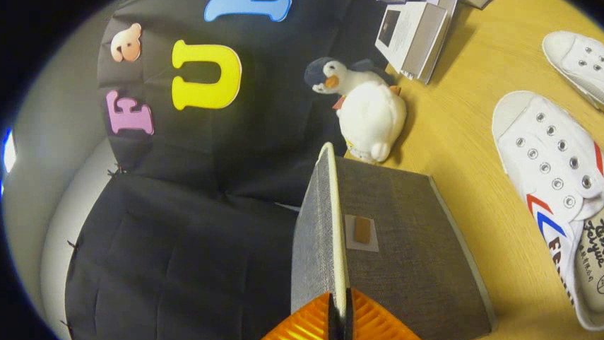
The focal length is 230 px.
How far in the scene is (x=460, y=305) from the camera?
0.140m

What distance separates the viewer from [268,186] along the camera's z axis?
1157 millimetres

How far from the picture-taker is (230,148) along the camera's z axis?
1.003m

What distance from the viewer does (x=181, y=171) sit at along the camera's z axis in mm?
1115

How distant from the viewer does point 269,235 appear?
101.8cm

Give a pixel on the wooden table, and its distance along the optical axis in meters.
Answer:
(482,126), 0.234 meters

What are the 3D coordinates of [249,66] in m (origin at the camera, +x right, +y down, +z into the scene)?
(-0.200, -0.423, 0.736)

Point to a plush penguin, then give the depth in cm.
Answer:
(362, 108), 43.2 cm

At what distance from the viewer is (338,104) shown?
0.538 meters

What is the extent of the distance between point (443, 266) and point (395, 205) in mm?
93

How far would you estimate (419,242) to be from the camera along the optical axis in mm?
198

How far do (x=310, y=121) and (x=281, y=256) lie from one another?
2.157 ft

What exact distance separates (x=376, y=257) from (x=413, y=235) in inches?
2.43

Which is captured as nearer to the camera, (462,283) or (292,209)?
(462,283)

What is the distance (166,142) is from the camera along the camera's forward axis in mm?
990

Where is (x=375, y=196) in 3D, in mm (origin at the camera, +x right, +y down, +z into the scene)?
(79, 31, 240)

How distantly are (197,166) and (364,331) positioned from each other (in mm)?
1155

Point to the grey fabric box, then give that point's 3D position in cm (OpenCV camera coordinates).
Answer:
[412,261], at (9.8, 9.3, 17.6)

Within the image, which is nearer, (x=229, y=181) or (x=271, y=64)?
(x=271, y=64)

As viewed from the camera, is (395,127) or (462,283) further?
(395,127)
